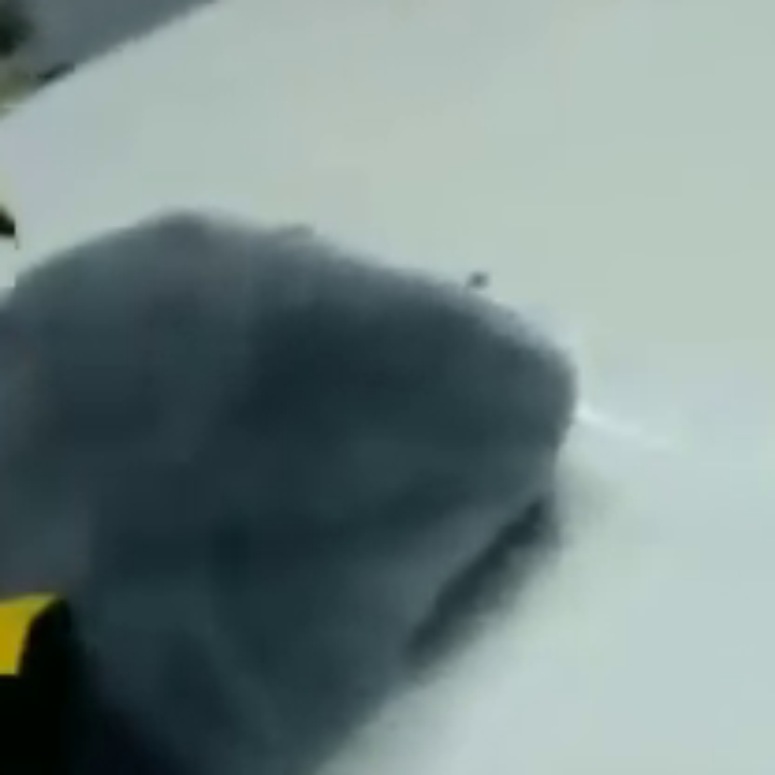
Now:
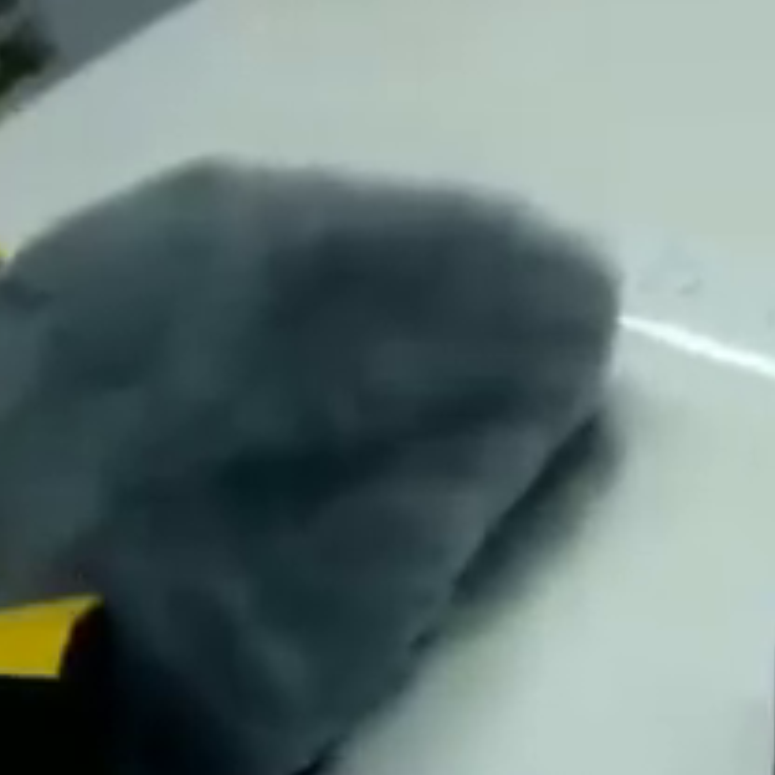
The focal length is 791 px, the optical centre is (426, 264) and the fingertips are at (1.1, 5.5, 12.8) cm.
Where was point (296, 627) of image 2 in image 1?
[263, 666]
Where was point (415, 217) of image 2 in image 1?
[386, 303]
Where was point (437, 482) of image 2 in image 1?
[397, 550]
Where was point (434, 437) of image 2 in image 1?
[396, 508]
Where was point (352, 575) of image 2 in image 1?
[316, 627]
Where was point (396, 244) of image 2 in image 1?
[371, 327]
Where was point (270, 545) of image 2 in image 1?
[241, 591]
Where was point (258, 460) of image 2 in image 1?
[233, 510]
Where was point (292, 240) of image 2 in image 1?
[269, 311]
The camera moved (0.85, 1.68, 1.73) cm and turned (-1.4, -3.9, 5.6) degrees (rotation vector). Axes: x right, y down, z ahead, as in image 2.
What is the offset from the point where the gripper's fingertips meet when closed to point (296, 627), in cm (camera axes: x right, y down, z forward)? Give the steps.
In image 1: (263, 666)
Lens distortion: significant, but it mostly cancels in the depth
Without the rotation = (263, 666) rotated by (1.4, 3.9, -5.6) degrees = (358, 649)
Parallax in x = 358 − 296 = 62 px
Pixels from centre = 358 − 426 = -68 px
Depth = (focal length × move right − pixels from centre × move ahead) ÷ parallax = (791 × 0.85 − (-68) × 1.73) ÷ 62 = (672.35 − (-117.64)) ÷ 62 = 789.99 ÷ 62 = 12.7 cm
Right of the camera ≈ -2.3 cm
Down from the camera ≈ 6.4 cm
Offset = (right, down, depth) − fingertips = (-2.3, 6.4, 12.7) − (1.1, 5.5, 12.8) = (-3.4, 0.9, -0.1) cm
Is that point where the fingertips would close? maybe
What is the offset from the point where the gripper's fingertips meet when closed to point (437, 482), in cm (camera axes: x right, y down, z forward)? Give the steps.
In image 1: (397, 550)
Lens distortion: too large to triangulate
Depth by eye ≈ 15.4 cm
Right of the camera ≈ 0.2 cm
Down from the camera ≈ 4.4 cm
Offset = (right, down, depth) − fingertips = (0.2, 4.4, 15.4) − (1.1, 5.5, 12.8) = (-0.9, -1.1, 2.6) cm
Is that point where the fingertips would close? no
